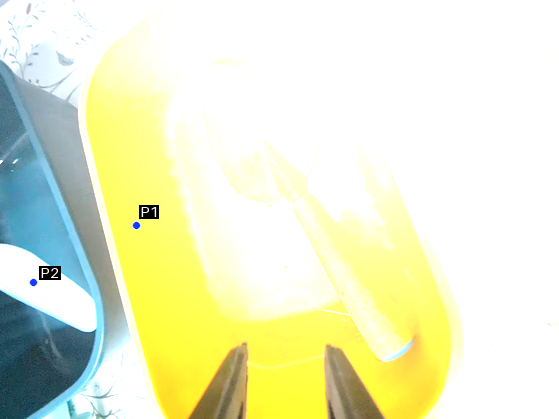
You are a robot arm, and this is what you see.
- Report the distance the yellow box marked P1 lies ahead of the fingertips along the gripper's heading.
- 87 mm
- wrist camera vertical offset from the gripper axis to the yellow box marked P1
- 3 mm up
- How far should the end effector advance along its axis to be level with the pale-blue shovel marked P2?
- 83 mm
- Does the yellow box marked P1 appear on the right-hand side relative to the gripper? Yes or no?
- no
